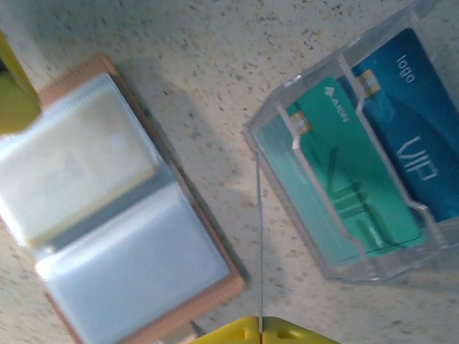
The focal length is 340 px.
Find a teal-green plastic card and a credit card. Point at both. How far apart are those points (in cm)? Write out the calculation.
Teal-green plastic card: at (338, 152), depth ~ 16.3 cm
Credit card: at (412, 113), depth ~ 15.2 cm
Difference across the image ~ 3.4 cm
Depth difference = 16.3 - 15.2 = 1.1 cm
Total distance = sqrt(difference across the image**2 + depth difference**2) = sqrt(3.4**2 + 1.1**2) = 3.6 cm
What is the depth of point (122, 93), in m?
0.196
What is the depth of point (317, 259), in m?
0.201
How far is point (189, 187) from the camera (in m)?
0.200
